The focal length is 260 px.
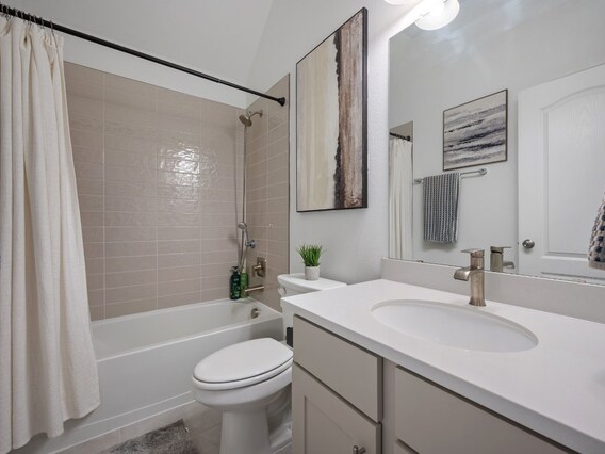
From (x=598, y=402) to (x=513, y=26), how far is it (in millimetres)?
1005

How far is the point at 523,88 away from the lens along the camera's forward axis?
2.52 ft

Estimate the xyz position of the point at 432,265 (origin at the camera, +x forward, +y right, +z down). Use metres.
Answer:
(0.97, 0.49, 0.15)

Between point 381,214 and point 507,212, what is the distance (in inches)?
18.5

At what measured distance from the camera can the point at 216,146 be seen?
2229 millimetres

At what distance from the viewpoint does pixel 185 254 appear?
2.12 m

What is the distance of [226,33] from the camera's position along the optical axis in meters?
1.98

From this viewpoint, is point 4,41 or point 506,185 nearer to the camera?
point 506,185

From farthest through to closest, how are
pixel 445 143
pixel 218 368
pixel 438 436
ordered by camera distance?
pixel 218 368 → pixel 445 143 → pixel 438 436

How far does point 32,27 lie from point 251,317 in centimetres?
204

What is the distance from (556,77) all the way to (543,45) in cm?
11

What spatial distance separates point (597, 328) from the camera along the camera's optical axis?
0.58m

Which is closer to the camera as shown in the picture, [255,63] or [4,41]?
[4,41]

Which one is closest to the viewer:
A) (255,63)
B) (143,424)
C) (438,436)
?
(438,436)

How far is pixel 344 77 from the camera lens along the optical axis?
4.23 ft

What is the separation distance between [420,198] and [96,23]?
7.55 feet

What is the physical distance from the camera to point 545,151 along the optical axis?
718 millimetres

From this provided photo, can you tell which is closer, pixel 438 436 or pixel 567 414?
pixel 567 414

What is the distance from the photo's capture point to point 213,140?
2.22 meters

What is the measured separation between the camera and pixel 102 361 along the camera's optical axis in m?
1.36

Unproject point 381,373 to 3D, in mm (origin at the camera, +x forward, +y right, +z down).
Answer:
(556, 172, 314)

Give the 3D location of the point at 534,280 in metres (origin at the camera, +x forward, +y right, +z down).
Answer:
(0.73, 0.67, 0.15)

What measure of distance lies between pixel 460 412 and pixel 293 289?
993 mm
